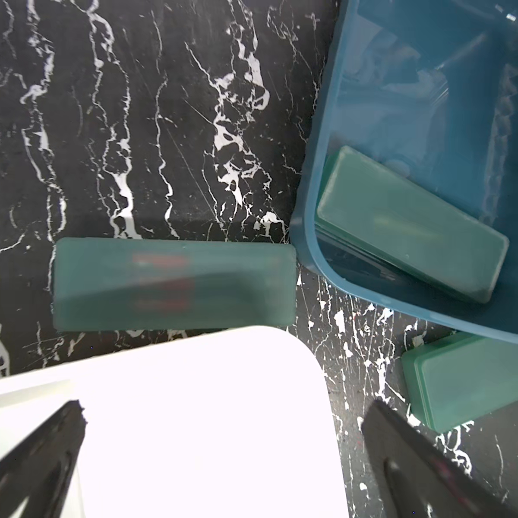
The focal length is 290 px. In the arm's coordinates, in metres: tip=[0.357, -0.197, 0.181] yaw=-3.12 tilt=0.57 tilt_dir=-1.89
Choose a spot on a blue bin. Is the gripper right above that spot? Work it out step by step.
Blue bin: pixel (462, 89)
Where the gripper would land: (196, 343)
Error right in the picture ≈ 0.291 m
Error up in the picture ≈ 0.228 m
Picture right, in the arm's axes = (cos(yaw), sin(yaw)) = (cos(-3.12), sin(-3.12)) = (-1.000, -0.022)
Picture up, in the arm's axes = (-sin(yaw), cos(yaw)) = (0.022, -1.000)
Move = error right · picture right + error up · picture up = 0.291 · (-1.000, -0.022) + 0.228 · (0.022, -1.000) = (-0.286, -0.234) m
Goal = tip + move = (0.357, -0.197) + (-0.286, -0.234) = (0.071, -0.431) m
Distance to move = √((-0.286)² + (-0.234)²) = 0.370 m
Lined up (within 0.02 m)? 0.370 ≥ 0.02, so no
